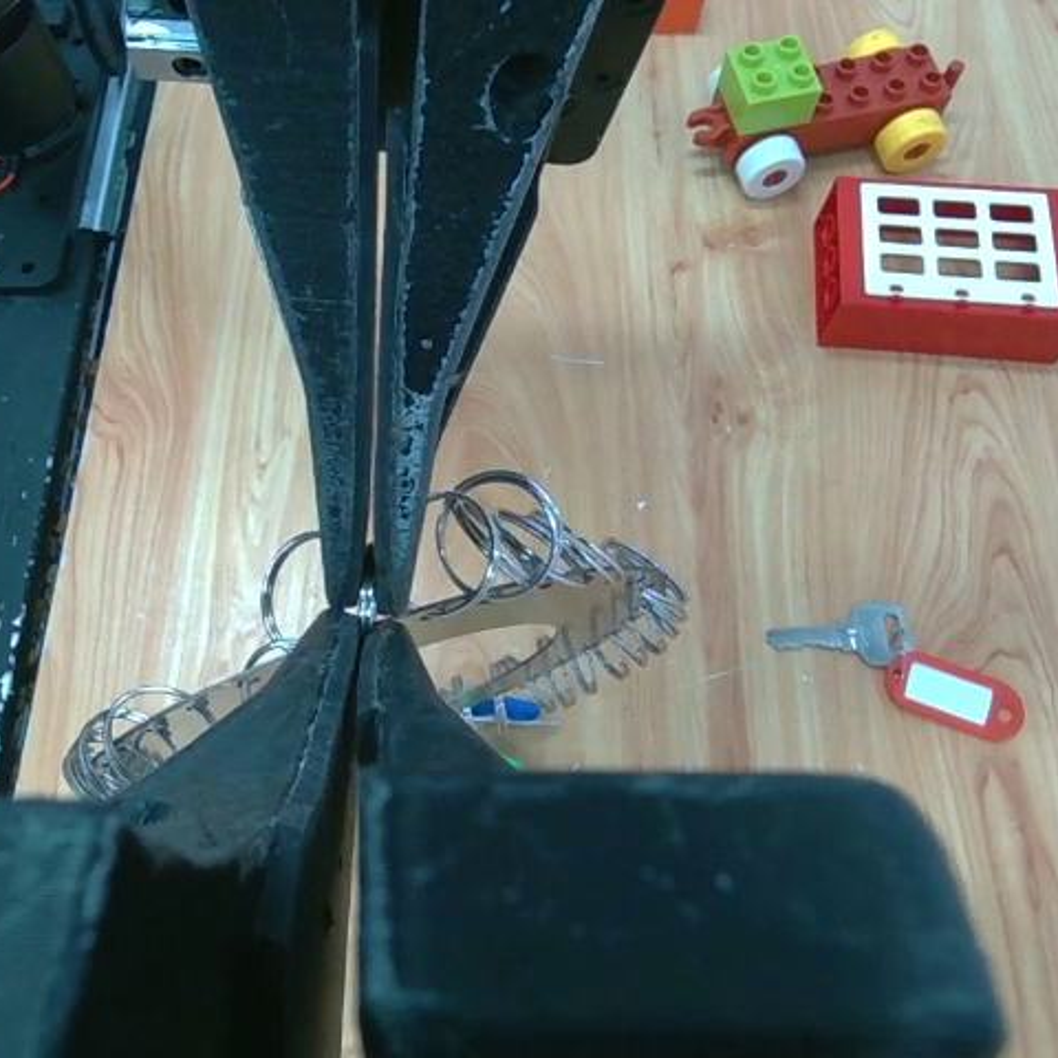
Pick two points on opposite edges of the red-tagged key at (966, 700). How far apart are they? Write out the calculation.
Actual span ≈ 4.9 cm
Edges: (886, 671), (1022, 721)
Apparent span = √((1022 - 886)² + (721 - 671)²) = 145 px
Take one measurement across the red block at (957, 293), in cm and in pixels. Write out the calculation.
Actual span ≈ 6.8 cm
Edges: (954, 353), (963, 186)
Apparent span = √((963 - 954)² + (353 - 186)²) = 167 px
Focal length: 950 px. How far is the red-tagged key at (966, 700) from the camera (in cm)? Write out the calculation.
Depth = focal length × actual span / apparent span = 950 × 4.9 / 145 = 32.1 cm
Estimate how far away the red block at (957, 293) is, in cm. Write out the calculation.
Depth = focal length × actual span / apparent span = 950 × 6.8 / 167 = 38.7 cm
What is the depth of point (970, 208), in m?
0.381
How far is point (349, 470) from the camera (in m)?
0.131
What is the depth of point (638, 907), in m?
0.032
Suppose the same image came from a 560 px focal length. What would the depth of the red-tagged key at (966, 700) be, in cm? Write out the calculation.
Depth = focal length × actual span / apparent span = 560 × 4.9 / 145 = 18.9 cm
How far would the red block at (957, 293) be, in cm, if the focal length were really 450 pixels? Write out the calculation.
Depth = focal length × actual span / apparent span = 450 × 6.8 / 167 = 18.3 cm
